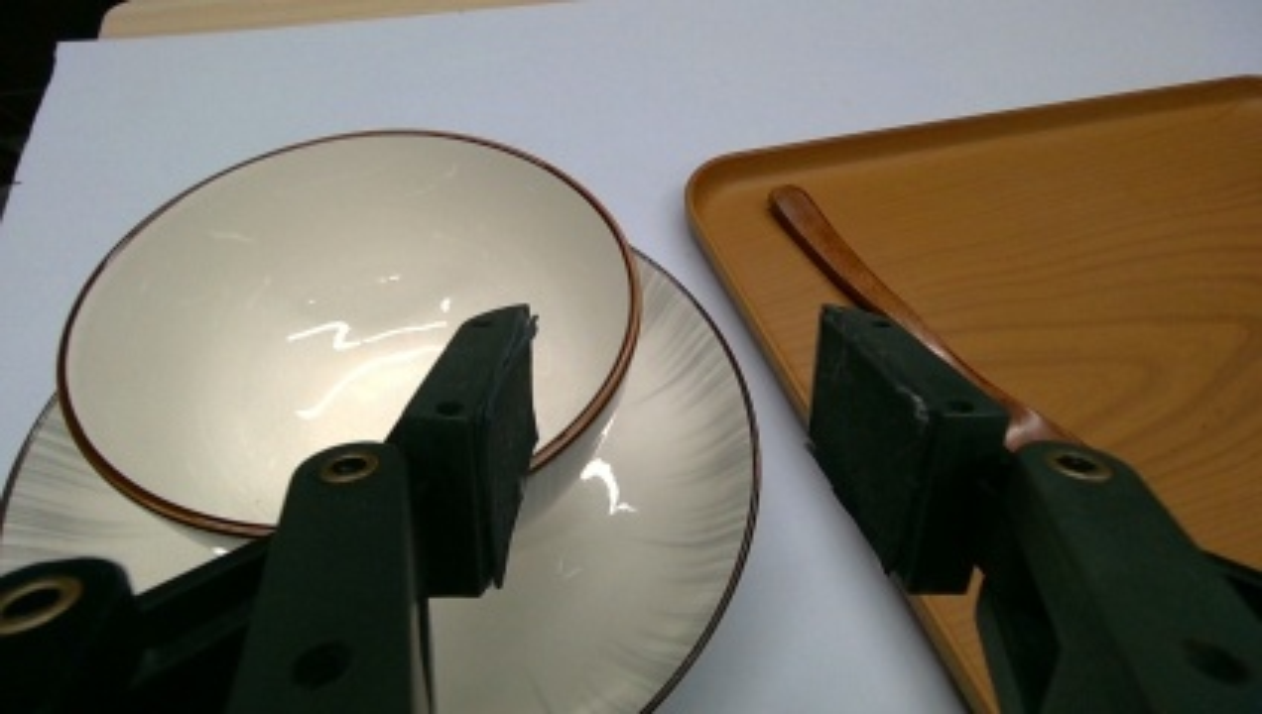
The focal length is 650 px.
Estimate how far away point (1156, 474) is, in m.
0.206
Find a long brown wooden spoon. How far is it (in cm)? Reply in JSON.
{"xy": [796, 209], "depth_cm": 26.6}
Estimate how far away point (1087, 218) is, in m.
0.289
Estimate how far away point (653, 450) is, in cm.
19.0
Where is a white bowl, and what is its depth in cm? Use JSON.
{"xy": [275, 304], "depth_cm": 17.1}
